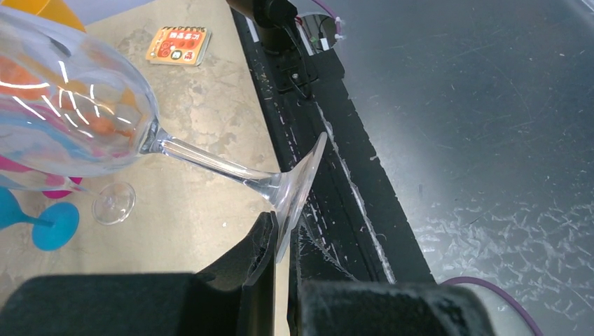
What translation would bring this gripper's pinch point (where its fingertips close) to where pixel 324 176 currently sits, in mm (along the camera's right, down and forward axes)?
(40, -18, 273)

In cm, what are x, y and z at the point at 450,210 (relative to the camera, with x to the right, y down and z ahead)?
(18.7, 5.0, 37.7)

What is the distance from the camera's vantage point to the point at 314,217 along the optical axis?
1.330 ft

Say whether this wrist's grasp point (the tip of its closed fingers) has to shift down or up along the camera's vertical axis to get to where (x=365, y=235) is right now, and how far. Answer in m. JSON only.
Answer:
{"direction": "down", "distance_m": 0.057}

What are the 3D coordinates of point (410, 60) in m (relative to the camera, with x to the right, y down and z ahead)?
(0.173, -0.174, 0.472)

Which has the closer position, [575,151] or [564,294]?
[564,294]

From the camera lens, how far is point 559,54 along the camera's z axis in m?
0.441

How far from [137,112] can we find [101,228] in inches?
15.05

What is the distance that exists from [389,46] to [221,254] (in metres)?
0.411

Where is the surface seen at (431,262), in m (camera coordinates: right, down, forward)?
(0.154, 0.109, 0.356)

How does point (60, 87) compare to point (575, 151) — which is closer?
point (60, 87)

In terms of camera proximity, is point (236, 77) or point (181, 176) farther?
point (236, 77)

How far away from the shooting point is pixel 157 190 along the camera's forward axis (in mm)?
454

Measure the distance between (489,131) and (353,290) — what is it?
1.504 feet

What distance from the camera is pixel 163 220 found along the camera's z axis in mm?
434

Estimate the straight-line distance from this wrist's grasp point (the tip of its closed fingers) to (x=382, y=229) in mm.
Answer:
260

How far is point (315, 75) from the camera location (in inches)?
19.01

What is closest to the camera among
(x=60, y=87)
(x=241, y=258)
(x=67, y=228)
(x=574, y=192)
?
(x=241, y=258)

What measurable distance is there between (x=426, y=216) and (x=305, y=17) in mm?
399

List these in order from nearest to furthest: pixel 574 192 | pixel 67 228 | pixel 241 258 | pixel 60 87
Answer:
pixel 241 258
pixel 60 87
pixel 574 192
pixel 67 228

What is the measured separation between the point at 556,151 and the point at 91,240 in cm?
65.5

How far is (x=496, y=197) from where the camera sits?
0.375 meters

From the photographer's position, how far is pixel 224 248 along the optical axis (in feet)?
1.332

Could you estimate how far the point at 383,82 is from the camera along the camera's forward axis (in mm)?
463

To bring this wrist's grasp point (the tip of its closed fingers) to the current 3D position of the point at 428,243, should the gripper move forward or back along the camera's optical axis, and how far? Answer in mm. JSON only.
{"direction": "forward", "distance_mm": 218}

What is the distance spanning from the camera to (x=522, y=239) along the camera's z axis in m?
0.352

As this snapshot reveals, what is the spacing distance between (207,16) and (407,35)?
38.1 centimetres
